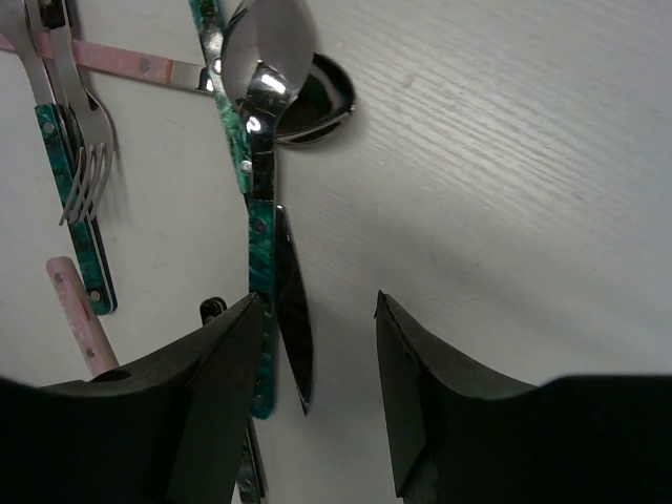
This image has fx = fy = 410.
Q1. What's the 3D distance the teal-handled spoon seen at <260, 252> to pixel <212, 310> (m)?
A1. 0.045 metres

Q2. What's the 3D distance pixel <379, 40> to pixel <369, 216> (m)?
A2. 0.080 metres

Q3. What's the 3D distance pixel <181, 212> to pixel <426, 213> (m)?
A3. 0.126 metres

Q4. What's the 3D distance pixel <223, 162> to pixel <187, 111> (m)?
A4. 0.031 metres

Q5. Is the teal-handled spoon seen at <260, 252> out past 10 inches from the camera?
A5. No

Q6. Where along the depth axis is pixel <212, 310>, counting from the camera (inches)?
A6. 8.5 inches

